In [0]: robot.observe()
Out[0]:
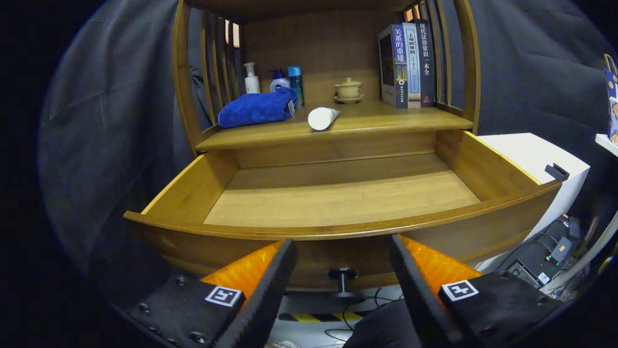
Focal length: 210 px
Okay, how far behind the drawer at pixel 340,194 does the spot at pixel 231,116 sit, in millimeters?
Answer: 77 millimetres
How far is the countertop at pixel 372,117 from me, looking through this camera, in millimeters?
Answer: 391 millimetres
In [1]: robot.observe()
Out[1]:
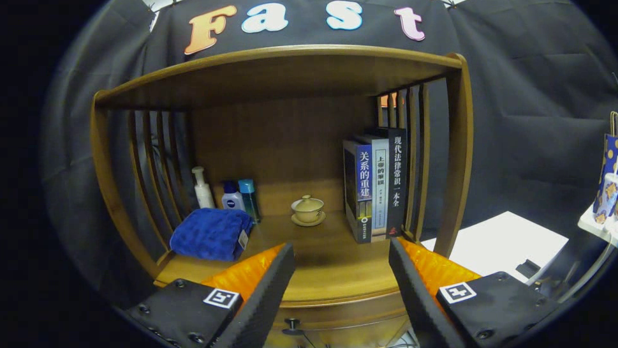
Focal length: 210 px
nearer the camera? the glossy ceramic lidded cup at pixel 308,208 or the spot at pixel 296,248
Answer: The spot at pixel 296,248
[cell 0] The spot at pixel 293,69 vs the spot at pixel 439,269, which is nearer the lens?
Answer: The spot at pixel 439,269
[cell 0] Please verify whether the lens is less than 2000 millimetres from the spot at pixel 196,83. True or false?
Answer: True
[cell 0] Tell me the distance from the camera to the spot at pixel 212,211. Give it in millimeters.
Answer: 388 millimetres
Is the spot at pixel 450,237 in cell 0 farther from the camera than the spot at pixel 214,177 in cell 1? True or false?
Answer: False
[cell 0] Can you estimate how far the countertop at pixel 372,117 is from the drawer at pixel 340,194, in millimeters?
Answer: 185 millimetres
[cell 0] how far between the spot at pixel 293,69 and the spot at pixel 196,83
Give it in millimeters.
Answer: 801 millimetres
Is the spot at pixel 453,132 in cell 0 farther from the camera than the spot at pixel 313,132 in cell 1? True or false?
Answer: False
